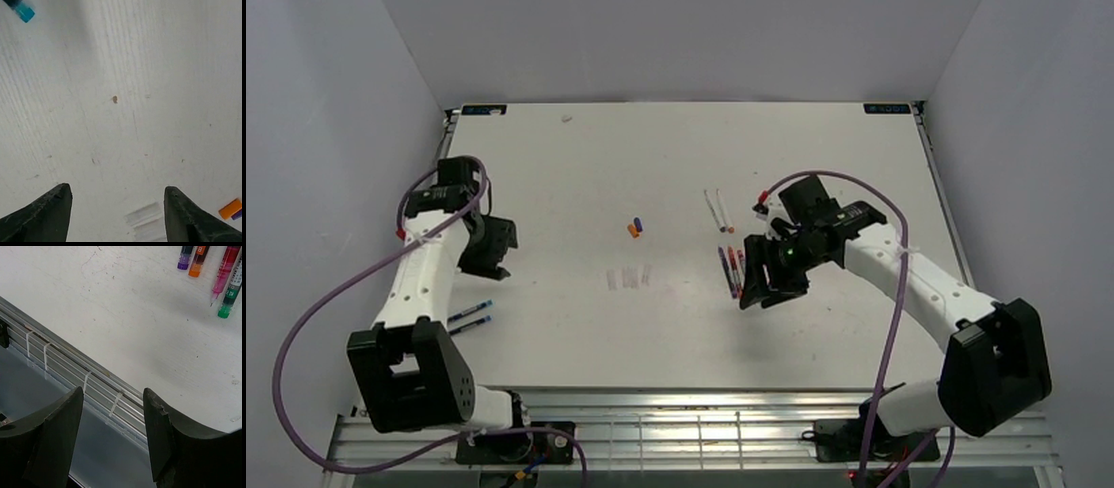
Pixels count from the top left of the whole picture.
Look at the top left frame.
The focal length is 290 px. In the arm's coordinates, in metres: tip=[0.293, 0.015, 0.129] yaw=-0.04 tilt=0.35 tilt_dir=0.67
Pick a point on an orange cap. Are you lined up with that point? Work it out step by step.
Orange cap: pixel (231, 209)
Going straight down, the gripper lands at: (83, 93)
Error right in the image ≈ 0.171 m
Error up in the image ≈ -0.177 m
Image right, in the arm's axes = (cos(yaw), sin(yaw)) = (cos(-0.04), sin(-0.04)) = (0.999, -0.040)
Image up, in the arm's axes = (-sin(yaw), cos(yaw)) = (0.040, 0.999)
Move = error right · image right + error up · image up = 0.171 · (0.999, -0.040) + (-0.177) · (0.040, 0.999) = (0.164, -0.184) m
New position = tip + move = (0.293, 0.015) + (0.164, -0.184) = (0.457, -0.169) m
Length of the move = √(0.164² + (-0.184)²) = 0.246 m
Lined up (within 0.02 m)? 0.246 ≥ 0.02, so no
